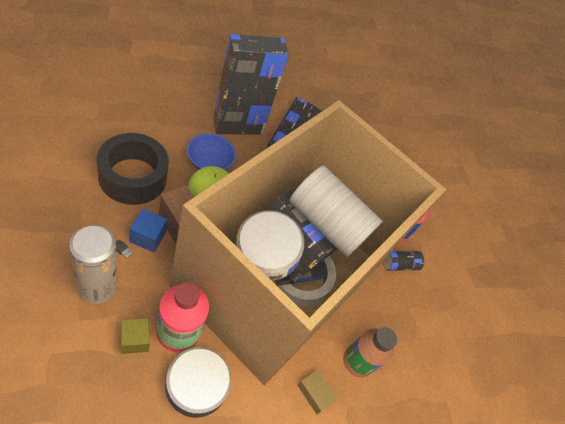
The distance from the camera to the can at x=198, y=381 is 0.657 m.
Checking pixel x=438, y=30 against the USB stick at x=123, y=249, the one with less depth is the USB stick at x=123, y=249.
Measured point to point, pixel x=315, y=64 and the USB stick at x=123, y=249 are 0.609 m apart.
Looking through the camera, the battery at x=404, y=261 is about 0.851 m away.
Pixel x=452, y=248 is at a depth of 0.933 m.
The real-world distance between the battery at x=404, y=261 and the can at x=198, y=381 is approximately 0.393 m.
